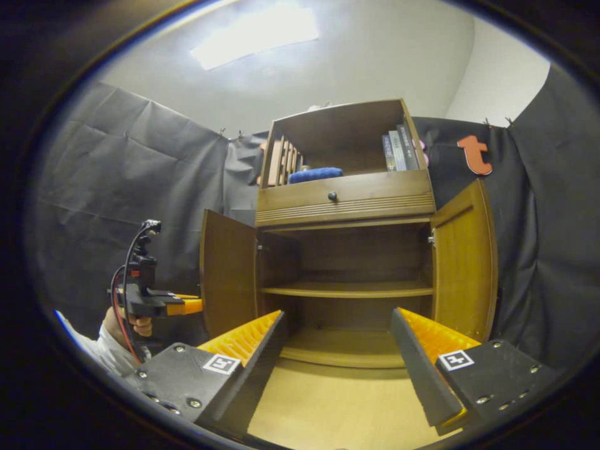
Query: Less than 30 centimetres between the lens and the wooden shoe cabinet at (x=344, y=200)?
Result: No.
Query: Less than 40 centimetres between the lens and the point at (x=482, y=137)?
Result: No.
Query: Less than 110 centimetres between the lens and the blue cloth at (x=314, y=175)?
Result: Yes.
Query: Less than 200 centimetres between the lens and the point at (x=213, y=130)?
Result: Yes.
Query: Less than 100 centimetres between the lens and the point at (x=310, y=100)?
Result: No.
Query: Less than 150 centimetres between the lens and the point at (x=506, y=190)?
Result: Yes.
